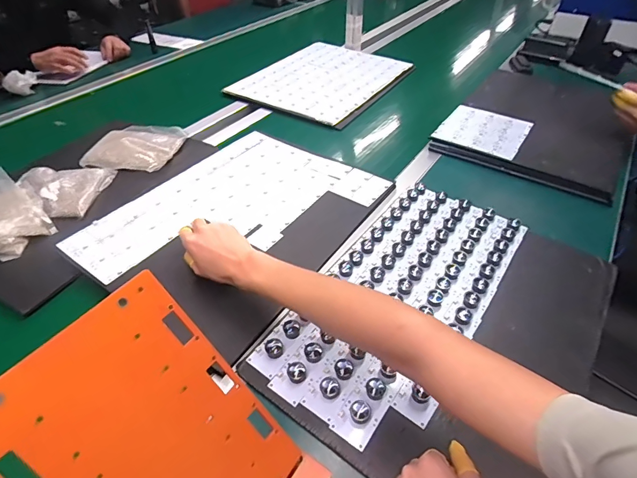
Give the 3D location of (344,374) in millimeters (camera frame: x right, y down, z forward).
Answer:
(32, 168, 486)

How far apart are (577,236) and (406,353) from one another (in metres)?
0.596

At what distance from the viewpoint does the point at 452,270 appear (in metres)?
0.596

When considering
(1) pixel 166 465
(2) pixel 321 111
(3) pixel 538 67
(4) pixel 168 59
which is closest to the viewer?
(1) pixel 166 465

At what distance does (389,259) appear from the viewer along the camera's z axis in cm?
61.0

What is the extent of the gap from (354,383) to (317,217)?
305 millimetres

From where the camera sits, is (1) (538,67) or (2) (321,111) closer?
(2) (321,111)

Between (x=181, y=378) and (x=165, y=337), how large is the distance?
0.120 feet

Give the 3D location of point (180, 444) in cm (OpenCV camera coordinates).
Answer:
(-11.4, 17.0, 32.4)

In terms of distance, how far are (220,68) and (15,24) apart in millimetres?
684

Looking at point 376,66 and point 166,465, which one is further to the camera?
point 376,66

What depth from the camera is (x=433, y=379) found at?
35.9 cm

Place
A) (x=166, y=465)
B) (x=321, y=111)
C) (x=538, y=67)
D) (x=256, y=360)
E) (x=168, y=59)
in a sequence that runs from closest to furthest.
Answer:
(x=166, y=465) → (x=256, y=360) → (x=321, y=111) → (x=538, y=67) → (x=168, y=59)

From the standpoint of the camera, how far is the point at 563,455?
27.6 centimetres

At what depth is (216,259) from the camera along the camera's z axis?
0.526 meters

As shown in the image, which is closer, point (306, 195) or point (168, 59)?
point (306, 195)

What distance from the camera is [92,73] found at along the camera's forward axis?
121.0 centimetres

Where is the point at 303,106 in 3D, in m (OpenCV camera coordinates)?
(-0.038, -0.344, 1.018)

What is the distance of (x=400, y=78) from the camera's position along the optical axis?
1.158 m

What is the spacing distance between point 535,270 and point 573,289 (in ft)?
0.185

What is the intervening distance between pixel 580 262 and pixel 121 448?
0.657 m

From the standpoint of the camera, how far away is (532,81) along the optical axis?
1.060 m

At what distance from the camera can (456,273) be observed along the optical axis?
1.942 ft
